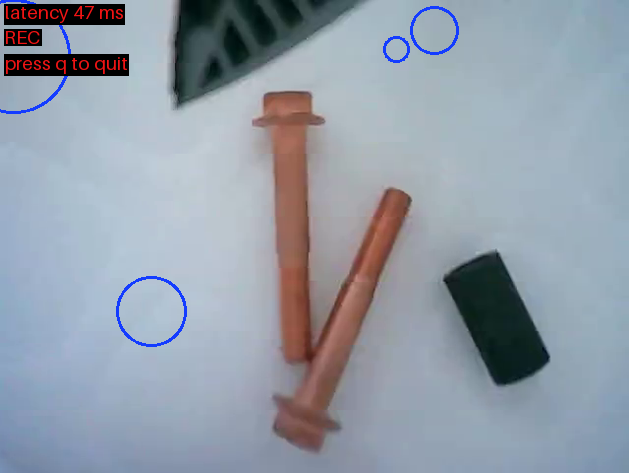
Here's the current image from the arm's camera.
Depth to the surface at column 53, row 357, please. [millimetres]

about 277 millimeters

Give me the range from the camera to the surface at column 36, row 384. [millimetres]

about 275 millimeters

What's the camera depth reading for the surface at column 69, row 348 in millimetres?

about 278 millimeters

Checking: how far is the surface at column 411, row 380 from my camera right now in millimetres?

about 288 millimeters

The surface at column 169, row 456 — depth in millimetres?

about 277 millimeters

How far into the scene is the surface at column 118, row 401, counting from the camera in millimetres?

about 278 millimeters

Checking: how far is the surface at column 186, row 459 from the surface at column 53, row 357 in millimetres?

about 105 millimeters

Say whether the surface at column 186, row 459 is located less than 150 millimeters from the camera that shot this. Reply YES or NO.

NO

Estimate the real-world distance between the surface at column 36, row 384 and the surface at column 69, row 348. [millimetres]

about 29 millimeters

